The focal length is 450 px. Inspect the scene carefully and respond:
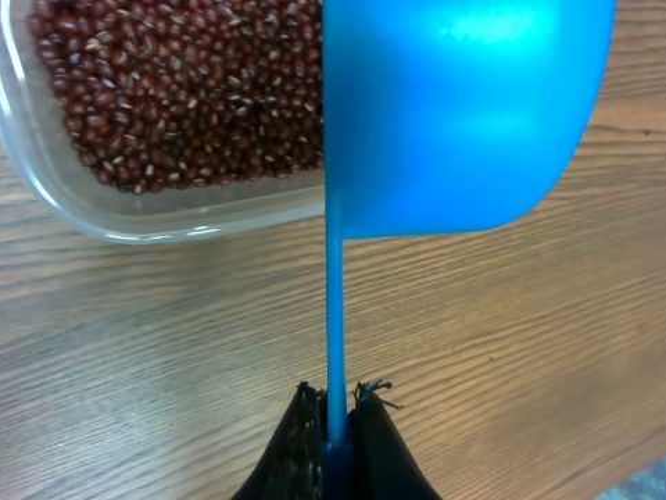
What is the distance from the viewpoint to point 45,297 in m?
0.234

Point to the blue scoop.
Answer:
[466,113]

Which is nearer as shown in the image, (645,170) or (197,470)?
(197,470)

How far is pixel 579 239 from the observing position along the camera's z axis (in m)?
0.378

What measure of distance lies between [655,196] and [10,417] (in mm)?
516

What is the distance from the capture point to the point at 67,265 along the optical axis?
0.767 feet

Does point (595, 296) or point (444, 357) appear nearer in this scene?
point (444, 357)

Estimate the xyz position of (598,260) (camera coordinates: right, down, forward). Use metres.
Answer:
(0.240, 0.009, 0.396)

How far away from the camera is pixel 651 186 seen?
39.7 centimetres

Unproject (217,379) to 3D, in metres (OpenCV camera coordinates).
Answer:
(-0.072, 0.081, 0.283)

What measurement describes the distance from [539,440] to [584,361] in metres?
0.090

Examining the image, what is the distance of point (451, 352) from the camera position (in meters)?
0.354

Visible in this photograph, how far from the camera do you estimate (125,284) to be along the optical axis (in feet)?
0.810

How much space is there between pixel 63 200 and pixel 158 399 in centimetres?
15.3

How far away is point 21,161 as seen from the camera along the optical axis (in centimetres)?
15.3

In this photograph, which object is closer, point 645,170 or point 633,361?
point 645,170

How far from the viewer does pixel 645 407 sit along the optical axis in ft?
1.634

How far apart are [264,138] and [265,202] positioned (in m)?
0.031
